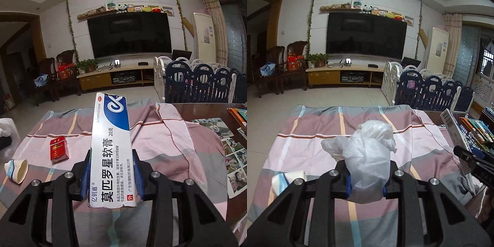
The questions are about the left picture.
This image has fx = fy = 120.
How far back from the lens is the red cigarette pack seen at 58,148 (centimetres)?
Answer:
About 31.8 cm from the camera.
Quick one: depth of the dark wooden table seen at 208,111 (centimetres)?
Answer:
Estimated at 44.5 cm.
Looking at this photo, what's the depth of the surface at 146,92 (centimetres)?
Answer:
Its depth is about 193.6 cm.
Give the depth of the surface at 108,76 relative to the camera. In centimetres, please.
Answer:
Maybe 201.6 cm.
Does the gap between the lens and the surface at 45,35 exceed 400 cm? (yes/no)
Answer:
no
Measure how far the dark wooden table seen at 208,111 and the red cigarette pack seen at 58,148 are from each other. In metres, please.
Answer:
Looks like 0.630 m.
